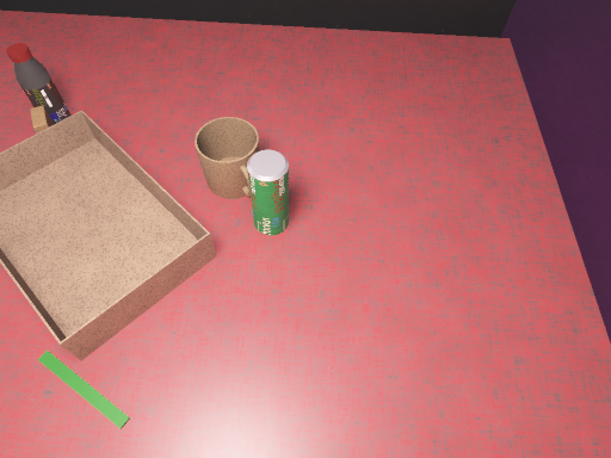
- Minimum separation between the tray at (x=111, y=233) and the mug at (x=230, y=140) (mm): 65
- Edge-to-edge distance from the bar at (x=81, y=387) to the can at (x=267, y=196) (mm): 290
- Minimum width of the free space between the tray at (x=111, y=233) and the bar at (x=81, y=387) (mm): 14
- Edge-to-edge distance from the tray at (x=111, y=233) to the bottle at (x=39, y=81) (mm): 61
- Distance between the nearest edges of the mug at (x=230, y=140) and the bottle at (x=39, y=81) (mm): 272
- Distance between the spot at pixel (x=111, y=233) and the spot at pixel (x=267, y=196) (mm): 253
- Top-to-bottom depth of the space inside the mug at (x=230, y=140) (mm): 81
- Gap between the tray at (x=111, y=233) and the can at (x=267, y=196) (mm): 71
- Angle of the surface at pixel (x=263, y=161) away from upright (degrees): 90
